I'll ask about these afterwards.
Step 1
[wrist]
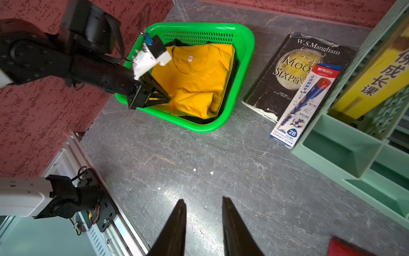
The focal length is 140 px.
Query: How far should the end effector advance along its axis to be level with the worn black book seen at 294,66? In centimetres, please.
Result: Something like 31.9 centimetres.
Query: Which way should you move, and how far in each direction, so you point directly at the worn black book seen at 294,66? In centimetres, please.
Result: Translate 22.7 centimetres to the right and 5.2 centimetres up.
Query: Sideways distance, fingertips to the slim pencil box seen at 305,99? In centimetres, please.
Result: 22.1 centimetres to the right.
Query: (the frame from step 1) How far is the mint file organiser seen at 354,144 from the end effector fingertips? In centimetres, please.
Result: About 31.0 centimetres.
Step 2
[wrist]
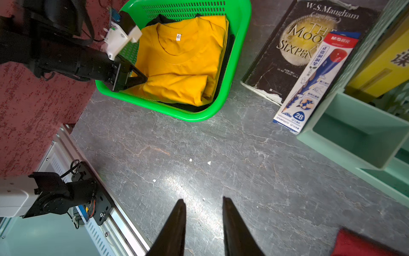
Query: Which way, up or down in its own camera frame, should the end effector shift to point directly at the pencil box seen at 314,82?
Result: Go up to aim at the pencil box seen at 314,82.
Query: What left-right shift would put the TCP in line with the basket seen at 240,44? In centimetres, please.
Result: Roughly 6.8 centimetres to the right for the basket seen at 240,44.
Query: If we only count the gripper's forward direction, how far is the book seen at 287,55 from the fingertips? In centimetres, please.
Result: 27.4 centimetres more.
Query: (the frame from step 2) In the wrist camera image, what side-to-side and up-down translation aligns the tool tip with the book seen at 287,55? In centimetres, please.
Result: Roughly 17.9 centimetres to the right and 7.6 centimetres up.
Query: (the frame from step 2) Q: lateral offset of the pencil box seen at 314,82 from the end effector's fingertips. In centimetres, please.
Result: I'd say 20.2 centimetres to the right.
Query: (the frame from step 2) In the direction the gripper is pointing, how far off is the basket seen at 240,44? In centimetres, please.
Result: That'd be 23.7 centimetres.
